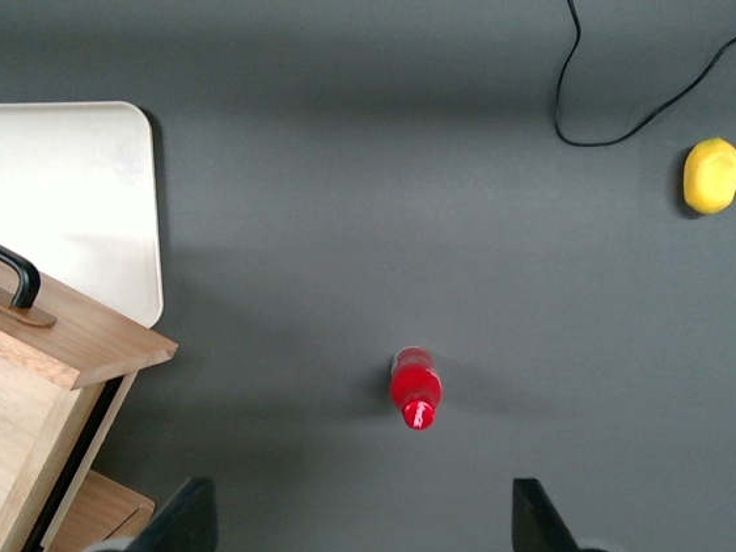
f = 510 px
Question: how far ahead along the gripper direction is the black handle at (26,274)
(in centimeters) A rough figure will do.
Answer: 20 centimeters.

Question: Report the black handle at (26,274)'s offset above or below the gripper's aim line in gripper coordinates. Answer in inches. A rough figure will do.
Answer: 2 inches up.

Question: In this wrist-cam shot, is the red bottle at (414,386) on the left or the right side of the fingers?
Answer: Right.

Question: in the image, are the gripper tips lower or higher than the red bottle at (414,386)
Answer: Lower.

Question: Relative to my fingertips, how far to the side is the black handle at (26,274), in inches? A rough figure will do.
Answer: 10 inches left.

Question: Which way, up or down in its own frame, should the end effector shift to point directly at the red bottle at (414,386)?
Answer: Down.

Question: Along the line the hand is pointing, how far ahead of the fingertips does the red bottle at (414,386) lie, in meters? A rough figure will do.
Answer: 0.32 meters.

